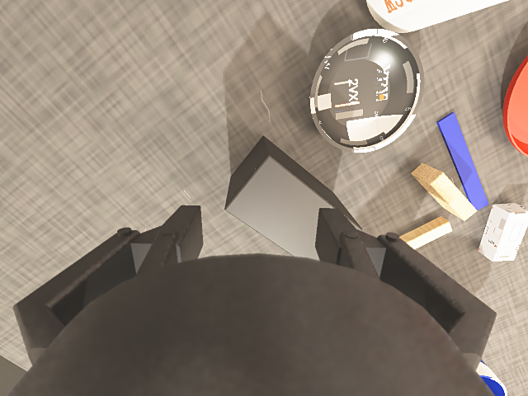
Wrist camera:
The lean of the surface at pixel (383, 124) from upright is 53 deg.
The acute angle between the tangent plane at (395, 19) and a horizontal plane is 90 deg.
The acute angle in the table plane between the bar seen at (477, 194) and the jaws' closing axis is 54 deg.
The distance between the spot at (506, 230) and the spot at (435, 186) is 4 inches.
